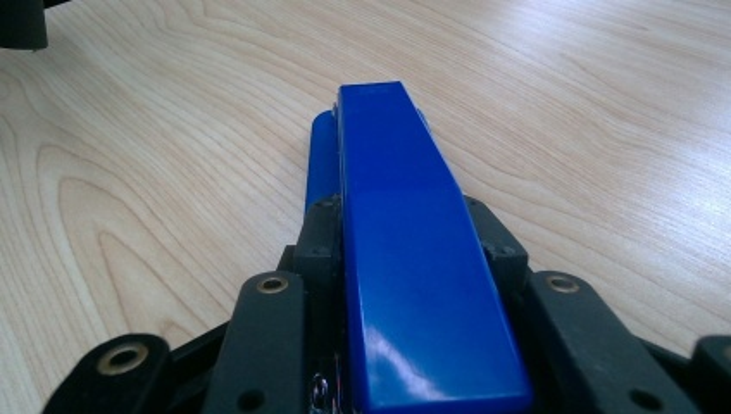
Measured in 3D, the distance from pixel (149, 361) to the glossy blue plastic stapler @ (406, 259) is 45 millimeters.
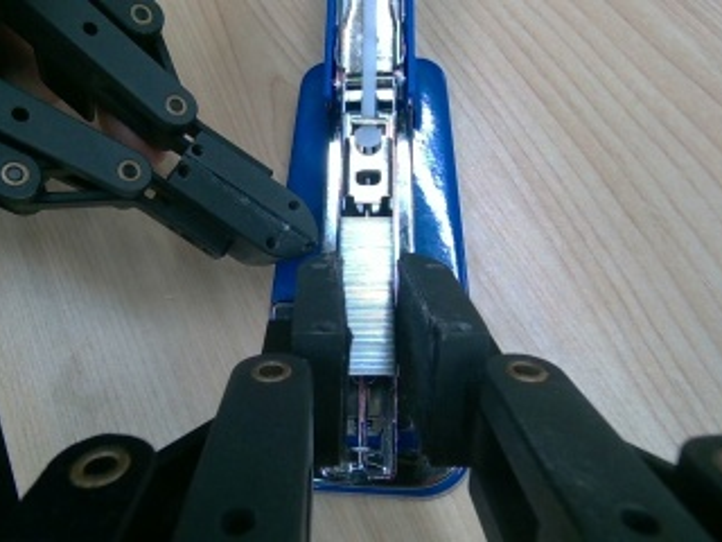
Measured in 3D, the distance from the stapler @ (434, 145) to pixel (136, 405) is 120 millimeters.
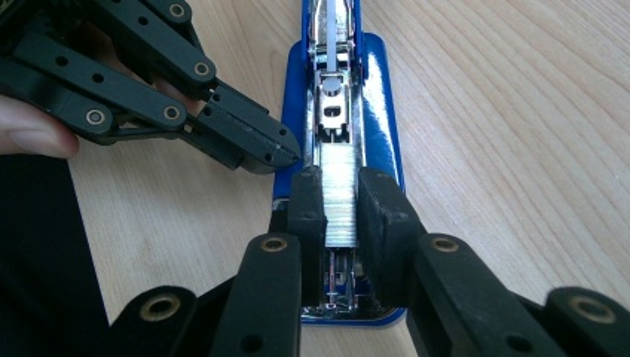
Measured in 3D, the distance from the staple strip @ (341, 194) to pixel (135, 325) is 61 millimeters.
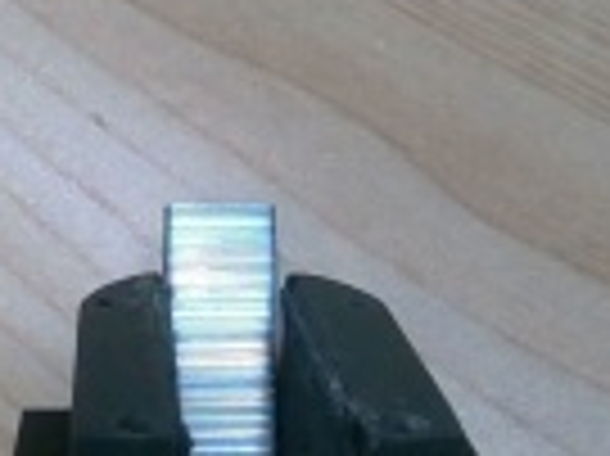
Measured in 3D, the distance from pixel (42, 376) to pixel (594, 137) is 74 millimeters.
